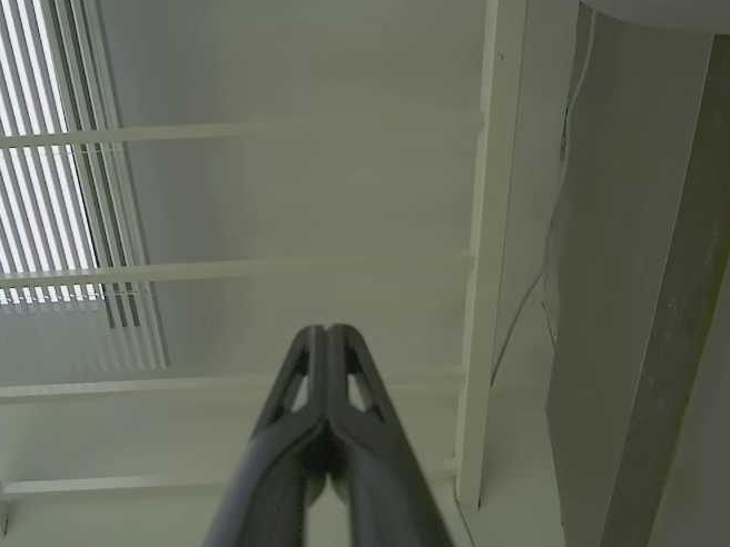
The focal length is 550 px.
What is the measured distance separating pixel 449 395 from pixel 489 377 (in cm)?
18.9

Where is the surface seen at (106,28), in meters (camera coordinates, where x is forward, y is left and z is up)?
(0.893, 0.436, 0.416)

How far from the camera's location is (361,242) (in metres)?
1.067

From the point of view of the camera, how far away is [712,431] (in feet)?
2.368

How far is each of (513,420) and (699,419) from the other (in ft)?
1.188

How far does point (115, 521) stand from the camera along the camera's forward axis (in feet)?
3.132

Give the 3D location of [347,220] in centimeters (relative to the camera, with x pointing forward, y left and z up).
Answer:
(105.1, 3.4, 10.0)

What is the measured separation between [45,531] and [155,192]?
26.42 inches

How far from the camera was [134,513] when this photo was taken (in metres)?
0.964

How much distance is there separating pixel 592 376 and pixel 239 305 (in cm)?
63.9

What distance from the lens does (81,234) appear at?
3.265ft

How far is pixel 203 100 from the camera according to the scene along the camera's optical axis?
3.117ft

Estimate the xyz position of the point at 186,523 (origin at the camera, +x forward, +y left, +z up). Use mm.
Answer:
(963, 329, -463)

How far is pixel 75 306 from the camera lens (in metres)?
1.032

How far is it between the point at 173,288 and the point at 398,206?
0.467 m

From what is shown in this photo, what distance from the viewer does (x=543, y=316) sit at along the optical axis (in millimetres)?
1128

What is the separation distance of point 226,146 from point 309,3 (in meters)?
0.276

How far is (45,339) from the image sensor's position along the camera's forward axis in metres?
1.048
